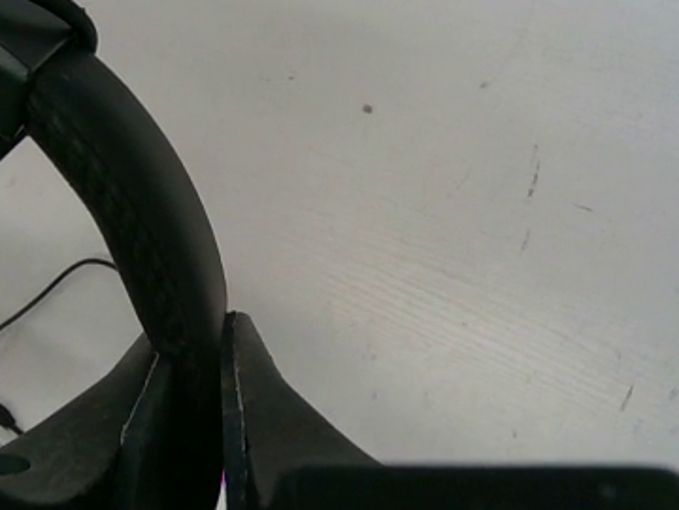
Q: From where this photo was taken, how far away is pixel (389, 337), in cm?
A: Estimated at 46.1 cm.
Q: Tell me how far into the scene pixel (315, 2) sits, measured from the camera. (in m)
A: It's 0.501 m away.
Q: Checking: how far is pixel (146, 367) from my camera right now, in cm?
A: Depth: 11.4 cm.
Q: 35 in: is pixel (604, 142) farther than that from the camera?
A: No.
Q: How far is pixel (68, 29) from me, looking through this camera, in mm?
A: 102 mm or so.
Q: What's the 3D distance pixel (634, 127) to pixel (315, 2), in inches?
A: About 8.5 in.
